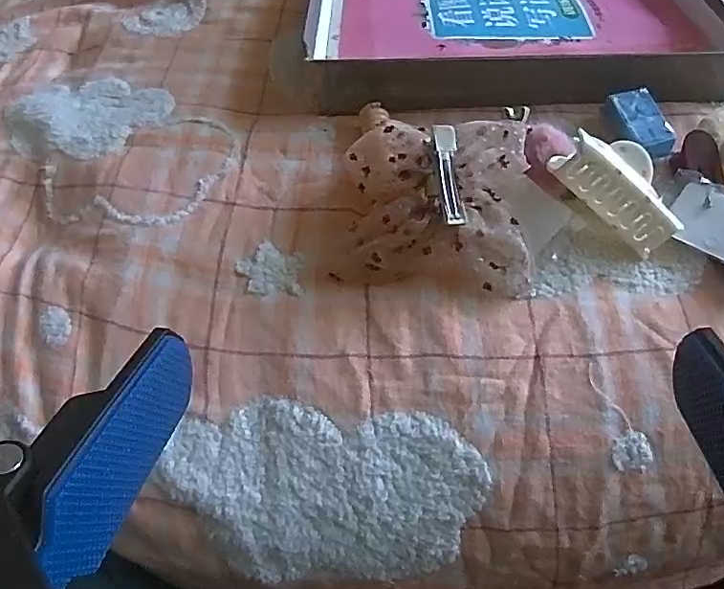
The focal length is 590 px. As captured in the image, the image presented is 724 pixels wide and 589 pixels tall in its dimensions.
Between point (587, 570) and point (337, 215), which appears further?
point (337, 215)

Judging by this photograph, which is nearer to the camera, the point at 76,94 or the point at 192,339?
the point at 192,339

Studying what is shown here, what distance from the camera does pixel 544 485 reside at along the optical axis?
0.24 m

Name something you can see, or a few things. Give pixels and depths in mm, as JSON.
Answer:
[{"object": "small blue box", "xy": [640, 122], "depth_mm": 297}, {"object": "beige dotted bow clip", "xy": [429, 208], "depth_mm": 262}, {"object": "shallow dark box", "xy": [716, 26], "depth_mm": 346}, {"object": "orange cloud-patterned quilt", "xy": [334, 332], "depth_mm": 272}]

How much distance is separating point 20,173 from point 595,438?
0.37m

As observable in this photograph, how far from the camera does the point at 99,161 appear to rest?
33.2 centimetres

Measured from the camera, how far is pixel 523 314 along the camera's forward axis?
10.54 inches

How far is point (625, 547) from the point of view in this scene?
24.0 centimetres

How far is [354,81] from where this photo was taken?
1.064 ft

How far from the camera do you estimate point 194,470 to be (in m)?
0.25

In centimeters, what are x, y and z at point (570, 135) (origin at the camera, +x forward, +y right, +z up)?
(32.1, 12.2, 9.1)

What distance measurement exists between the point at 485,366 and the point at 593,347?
0.167 ft

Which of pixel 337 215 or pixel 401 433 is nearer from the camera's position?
pixel 401 433

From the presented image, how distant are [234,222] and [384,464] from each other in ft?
0.48

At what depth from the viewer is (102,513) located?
8.5cm

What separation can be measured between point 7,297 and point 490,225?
264 millimetres

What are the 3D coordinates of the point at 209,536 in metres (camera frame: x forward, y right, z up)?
(0.250, -0.071, -0.113)

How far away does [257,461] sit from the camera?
25.3 centimetres
